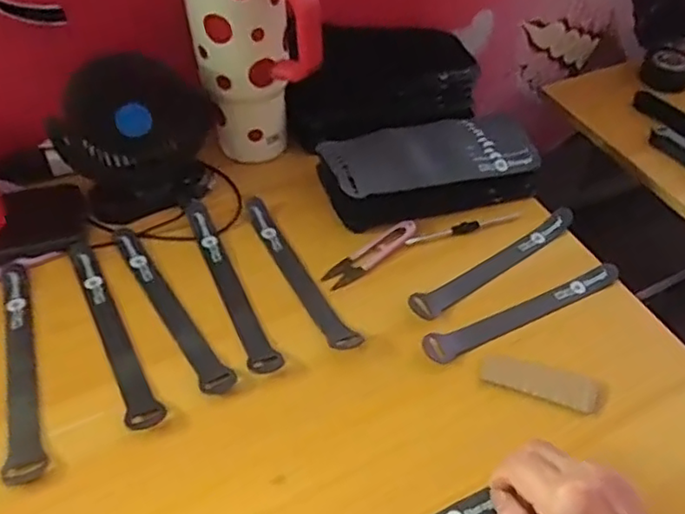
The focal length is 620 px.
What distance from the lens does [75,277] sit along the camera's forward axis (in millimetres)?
540

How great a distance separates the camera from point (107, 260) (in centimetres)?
55.3

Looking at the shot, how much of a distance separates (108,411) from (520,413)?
29.4cm

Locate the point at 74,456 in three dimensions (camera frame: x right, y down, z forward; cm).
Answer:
(-17.7, 13.3, 43.3)

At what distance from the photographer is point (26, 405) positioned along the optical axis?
0.462 meters

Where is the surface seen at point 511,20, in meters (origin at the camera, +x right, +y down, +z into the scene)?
(0.217, -0.303, 0.778)

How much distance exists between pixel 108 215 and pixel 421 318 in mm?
310

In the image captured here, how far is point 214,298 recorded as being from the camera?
527 millimetres

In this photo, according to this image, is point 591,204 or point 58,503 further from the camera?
point 591,204

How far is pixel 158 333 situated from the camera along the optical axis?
0.501 m

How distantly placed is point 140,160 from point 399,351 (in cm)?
29.4

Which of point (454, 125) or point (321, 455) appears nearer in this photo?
point (321, 455)

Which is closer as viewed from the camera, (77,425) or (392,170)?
(77,425)

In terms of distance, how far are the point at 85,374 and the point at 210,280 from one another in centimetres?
11.9

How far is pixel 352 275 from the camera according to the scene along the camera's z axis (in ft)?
1.781

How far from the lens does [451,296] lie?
1.719ft

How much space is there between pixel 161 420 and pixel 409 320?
197mm

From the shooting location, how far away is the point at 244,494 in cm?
41.6

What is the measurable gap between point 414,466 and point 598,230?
3.198 ft

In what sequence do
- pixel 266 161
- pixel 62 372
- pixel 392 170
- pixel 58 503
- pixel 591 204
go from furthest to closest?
1. pixel 591 204
2. pixel 266 161
3. pixel 392 170
4. pixel 62 372
5. pixel 58 503

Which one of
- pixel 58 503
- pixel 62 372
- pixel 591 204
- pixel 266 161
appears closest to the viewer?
pixel 58 503

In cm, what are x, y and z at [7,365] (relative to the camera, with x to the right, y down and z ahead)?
(-24.7, 8.0, 48.5)

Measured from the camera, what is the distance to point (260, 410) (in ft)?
1.477
